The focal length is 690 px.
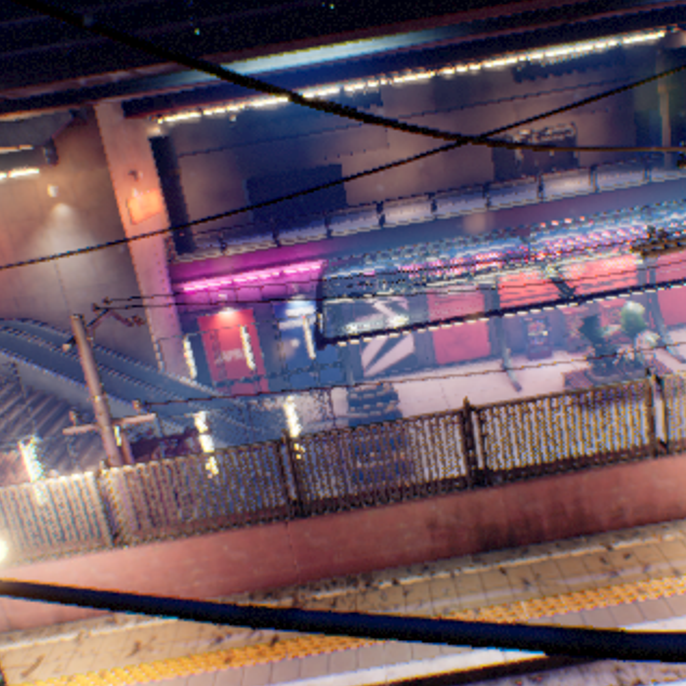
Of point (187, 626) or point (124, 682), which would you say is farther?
point (187, 626)

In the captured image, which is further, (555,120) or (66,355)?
(555,120)

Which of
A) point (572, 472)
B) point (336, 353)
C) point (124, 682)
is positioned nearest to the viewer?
point (124, 682)

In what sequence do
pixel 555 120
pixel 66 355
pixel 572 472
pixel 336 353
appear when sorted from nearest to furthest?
pixel 572 472 < pixel 66 355 < pixel 336 353 < pixel 555 120

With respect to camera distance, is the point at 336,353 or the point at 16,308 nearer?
the point at 16,308

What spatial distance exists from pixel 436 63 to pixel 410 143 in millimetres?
21806

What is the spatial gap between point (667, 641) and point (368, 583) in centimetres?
939

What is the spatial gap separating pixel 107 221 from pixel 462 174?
30866 mm

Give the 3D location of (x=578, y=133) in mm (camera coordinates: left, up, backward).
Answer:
(-17655, 15765, -49931)

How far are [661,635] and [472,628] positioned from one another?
274 mm

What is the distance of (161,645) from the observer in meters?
9.49

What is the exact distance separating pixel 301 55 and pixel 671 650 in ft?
63.1

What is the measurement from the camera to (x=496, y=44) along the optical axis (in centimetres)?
2837

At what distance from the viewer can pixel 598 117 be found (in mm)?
49581

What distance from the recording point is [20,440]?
67.7 feet

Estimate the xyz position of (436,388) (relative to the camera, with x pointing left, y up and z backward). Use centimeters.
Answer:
(-428, -194, -3142)

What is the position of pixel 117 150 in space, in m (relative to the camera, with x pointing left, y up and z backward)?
(9.01, 7.86, -27.77)

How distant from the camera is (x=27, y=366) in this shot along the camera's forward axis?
24.5 meters

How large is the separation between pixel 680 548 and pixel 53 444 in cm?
1889

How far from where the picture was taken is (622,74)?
48.6 m

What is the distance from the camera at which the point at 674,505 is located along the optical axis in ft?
32.0

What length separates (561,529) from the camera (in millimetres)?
9857

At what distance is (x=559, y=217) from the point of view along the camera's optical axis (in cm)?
3138
